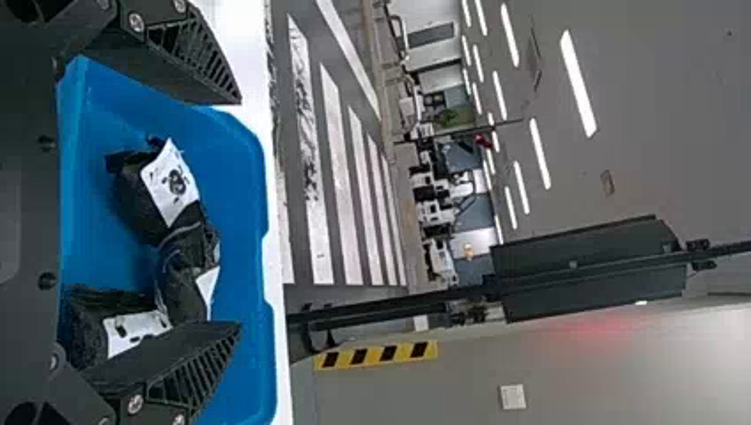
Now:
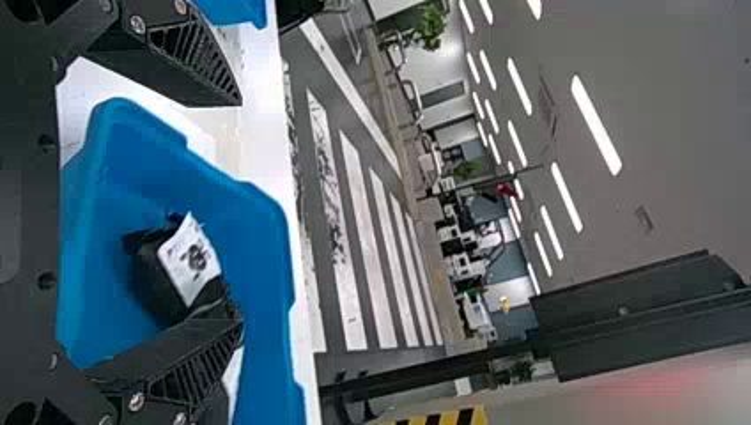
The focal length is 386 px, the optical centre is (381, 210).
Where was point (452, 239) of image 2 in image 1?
[425, 186]
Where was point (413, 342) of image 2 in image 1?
[378, 281]
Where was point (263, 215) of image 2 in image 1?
[240, 147]
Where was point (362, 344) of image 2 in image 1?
[329, 279]
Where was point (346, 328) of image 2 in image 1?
[314, 263]
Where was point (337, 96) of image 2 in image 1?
[320, 25]
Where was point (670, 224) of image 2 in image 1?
[630, 188]
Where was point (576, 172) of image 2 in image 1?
[553, 130]
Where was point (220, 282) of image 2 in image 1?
[198, 207]
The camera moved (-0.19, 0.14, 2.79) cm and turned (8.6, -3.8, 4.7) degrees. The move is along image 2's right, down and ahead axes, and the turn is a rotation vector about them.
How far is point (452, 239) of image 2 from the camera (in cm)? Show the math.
Match in image 1: (425, 186)
Lens distortion: small
Corrected for the turn = (425, 186) rotated by (-8.6, 3.8, -4.7) degrees = (452, 239)
Shift in x = 452 − 452 = 0 px, too small to triangulate
Depth by eye ≈ 974.5 cm
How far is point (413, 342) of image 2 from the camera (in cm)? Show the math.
Match in image 1: (378, 281)
Lens distortion: small
Corrected for the turn = (378, 281) rotated by (-8.6, 3.8, -4.7) degrees = (413, 342)
Shift in x = 413 − 413 = 0 px, too small to triangulate
Depth by eye ≈ 441.8 cm
